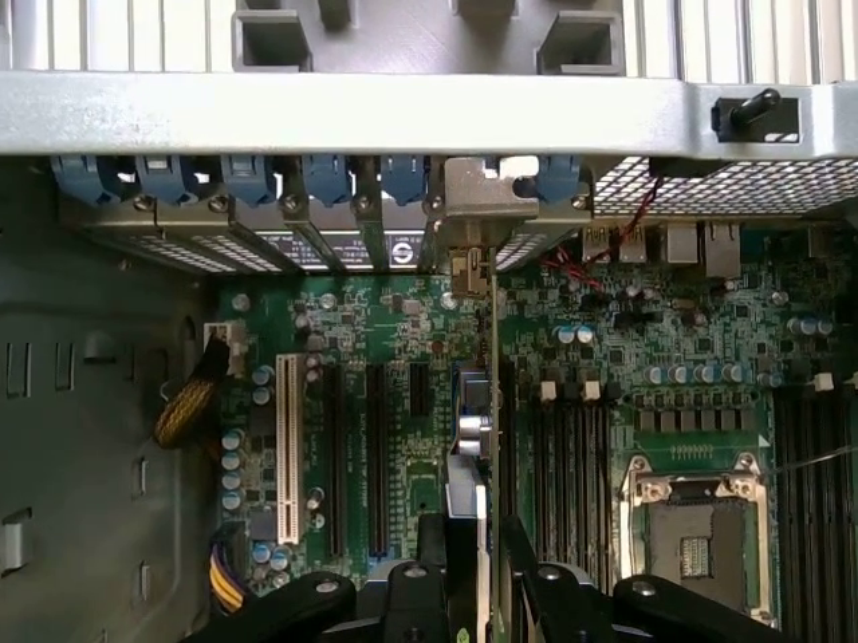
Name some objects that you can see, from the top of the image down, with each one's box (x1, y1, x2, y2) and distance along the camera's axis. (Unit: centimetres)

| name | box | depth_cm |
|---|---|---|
| blue plastic clip | [302, 154, 351, 208] | 13.6 |
| blue plastic clip | [51, 155, 122, 206] | 13.2 |
| blue plastic clip | [221, 155, 276, 208] | 13.5 |
| blue plastic clip | [135, 155, 200, 205] | 13.3 |
| blue plastic clip | [381, 155, 426, 206] | 13.6 |
| blue plastic clip | [536, 155, 580, 204] | 13.9 |
| red wire | [543, 177, 664, 288] | 23.2 |
| green motherboard | [221, 276, 477, 583] | 25.8 |
| yellow and black cable | [153, 336, 231, 449] | 18.4 |
| yellow and black cable | [209, 549, 245, 614] | 21.2 |

